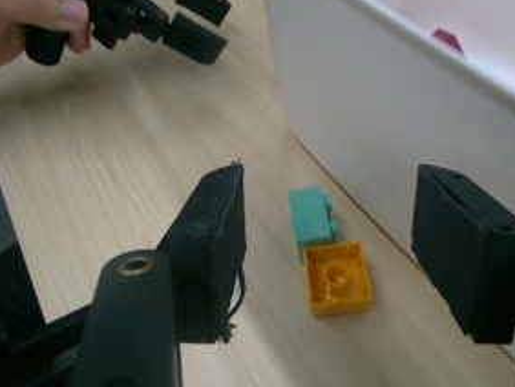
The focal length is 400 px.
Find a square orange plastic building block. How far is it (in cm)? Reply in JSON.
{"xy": [335, 261], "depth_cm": 21.6}
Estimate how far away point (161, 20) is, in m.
0.252
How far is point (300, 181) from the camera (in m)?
0.263
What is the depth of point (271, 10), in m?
0.192
